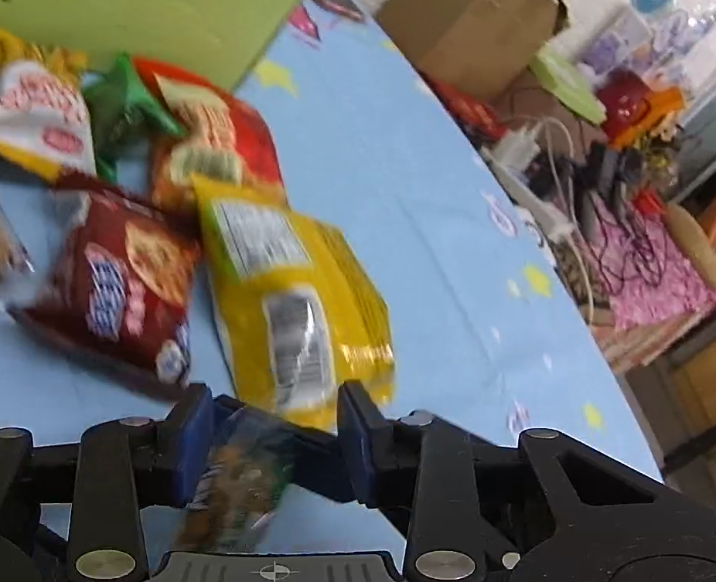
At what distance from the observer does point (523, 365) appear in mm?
389

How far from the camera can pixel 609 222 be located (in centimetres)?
124.3

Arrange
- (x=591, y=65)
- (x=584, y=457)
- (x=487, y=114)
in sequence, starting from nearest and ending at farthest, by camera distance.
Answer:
(x=584, y=457) < (x=487, y=114) < (x=591, y=65)

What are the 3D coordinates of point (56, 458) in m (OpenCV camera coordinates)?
(-0.051, 0.030, 0.087)

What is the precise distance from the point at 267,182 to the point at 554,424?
0.251 meters

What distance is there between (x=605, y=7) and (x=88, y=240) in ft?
4.729

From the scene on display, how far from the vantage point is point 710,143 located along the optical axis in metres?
2.424

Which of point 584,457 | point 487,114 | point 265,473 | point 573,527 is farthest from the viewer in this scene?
point 487,114

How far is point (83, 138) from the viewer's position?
218 millimetres

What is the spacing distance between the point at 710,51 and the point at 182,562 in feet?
7.349

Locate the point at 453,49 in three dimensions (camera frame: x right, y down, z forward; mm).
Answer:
(172, -408, 914)

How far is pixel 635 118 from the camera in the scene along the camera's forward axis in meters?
1.575

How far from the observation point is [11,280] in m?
0.163

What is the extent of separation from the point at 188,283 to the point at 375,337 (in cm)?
8.3

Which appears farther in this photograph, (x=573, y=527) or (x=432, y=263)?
(x=432, y=263)

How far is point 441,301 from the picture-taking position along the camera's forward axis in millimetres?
366

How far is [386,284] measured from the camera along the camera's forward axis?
0.335 meters

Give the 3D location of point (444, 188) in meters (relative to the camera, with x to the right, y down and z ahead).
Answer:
(0.073, -0.086, 0.477)

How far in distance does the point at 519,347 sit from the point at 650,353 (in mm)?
1656

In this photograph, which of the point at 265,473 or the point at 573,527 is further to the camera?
the point at 265,473

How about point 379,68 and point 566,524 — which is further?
point 379,68

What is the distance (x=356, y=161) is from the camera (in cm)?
40.4

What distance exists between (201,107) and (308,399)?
0.146 meters
